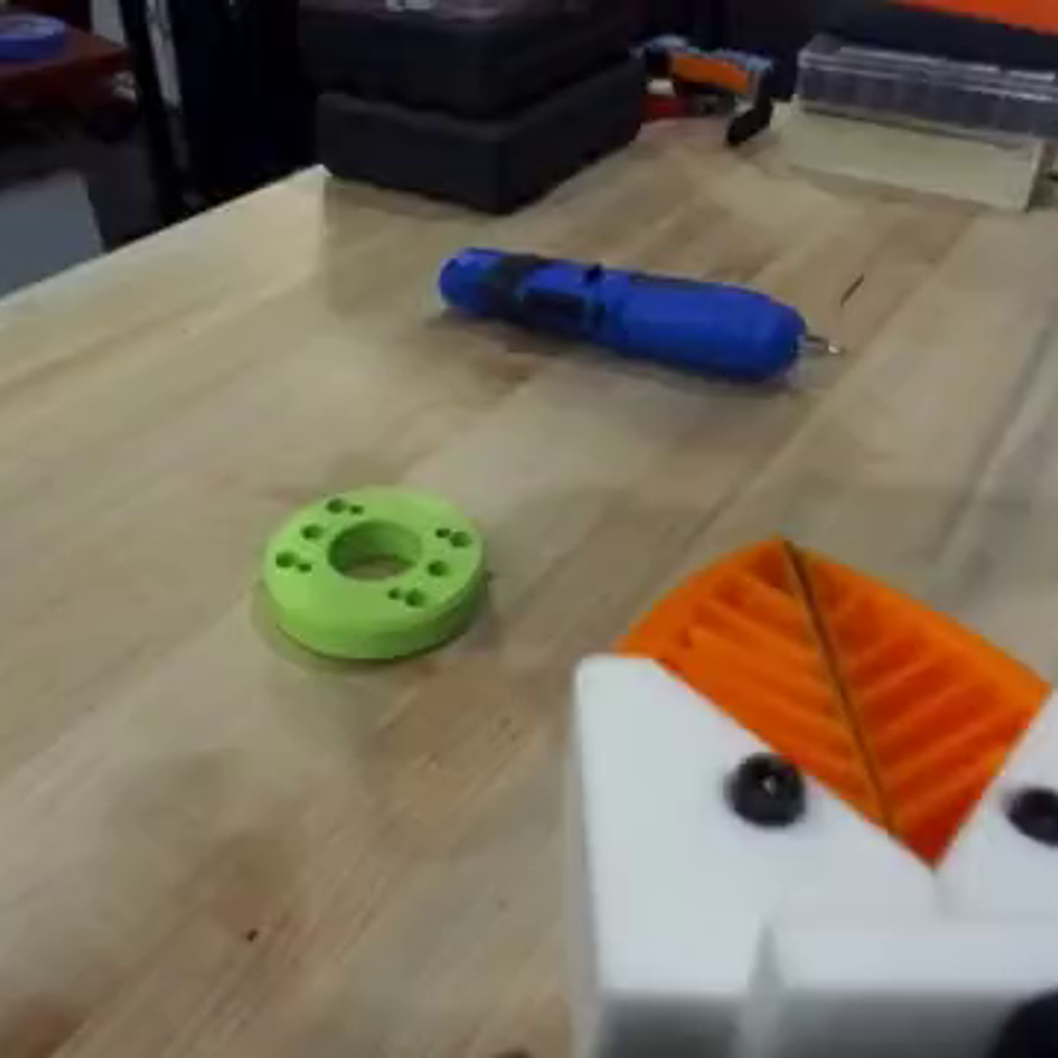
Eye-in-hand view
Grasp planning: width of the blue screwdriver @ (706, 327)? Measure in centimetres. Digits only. 4.3
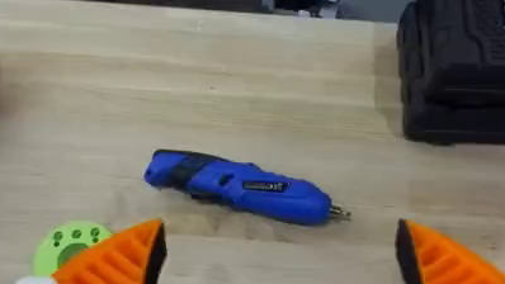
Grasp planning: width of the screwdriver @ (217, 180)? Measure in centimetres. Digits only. 5.0
